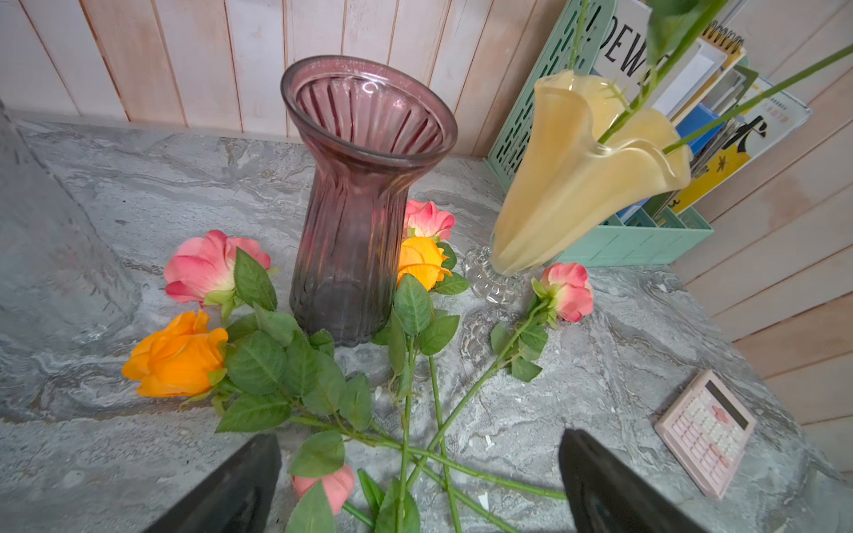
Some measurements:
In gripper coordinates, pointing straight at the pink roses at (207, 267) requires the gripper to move down.
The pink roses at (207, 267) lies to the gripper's left.
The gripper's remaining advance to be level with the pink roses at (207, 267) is 0.174 m.
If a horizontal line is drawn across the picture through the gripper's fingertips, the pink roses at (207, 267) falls above it.
